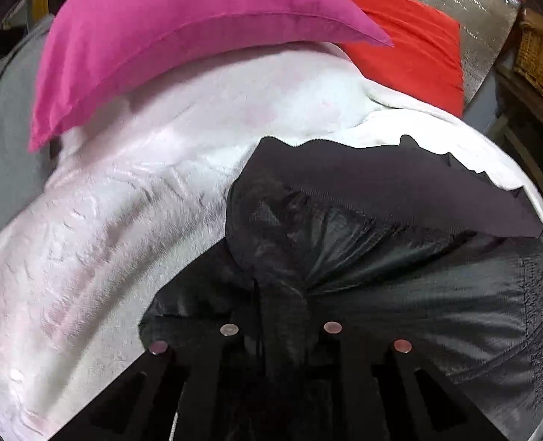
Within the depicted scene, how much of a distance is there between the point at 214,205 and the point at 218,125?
8.6cm

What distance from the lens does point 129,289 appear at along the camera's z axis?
126 mm

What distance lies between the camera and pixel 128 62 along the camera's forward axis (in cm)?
10.5

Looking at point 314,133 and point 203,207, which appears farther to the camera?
point 314,133

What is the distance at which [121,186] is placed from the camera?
0.596ft

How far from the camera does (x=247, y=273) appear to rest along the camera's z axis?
120mm

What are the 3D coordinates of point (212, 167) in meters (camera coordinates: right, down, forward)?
(-0.056, -0.050, 0.207)

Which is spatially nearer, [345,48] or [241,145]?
[241,145]

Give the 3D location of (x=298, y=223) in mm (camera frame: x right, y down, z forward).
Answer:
(16, 2, 140)

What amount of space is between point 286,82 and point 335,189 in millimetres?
138

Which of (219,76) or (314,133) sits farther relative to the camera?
(314,133)

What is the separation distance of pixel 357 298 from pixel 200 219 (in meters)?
0.124

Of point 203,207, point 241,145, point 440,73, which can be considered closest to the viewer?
point 203,207

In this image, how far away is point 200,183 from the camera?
19.3cm

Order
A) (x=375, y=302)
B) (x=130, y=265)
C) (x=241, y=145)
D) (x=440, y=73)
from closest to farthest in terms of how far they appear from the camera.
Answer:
(x=375, y=302), (x=130, y=265), (x=241, y=145), (x=440, y=73)

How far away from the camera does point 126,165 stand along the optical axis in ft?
0.648

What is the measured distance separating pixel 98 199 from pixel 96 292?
0.095 m

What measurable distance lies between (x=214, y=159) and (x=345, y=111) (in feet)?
0.533

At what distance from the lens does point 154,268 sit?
139 mm

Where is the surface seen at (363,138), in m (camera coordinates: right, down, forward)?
(0.112, -0.101, 0.251)

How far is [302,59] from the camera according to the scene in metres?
0.218

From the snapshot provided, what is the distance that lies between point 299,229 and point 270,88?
156 millimetres

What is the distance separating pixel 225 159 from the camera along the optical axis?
0.214 metres
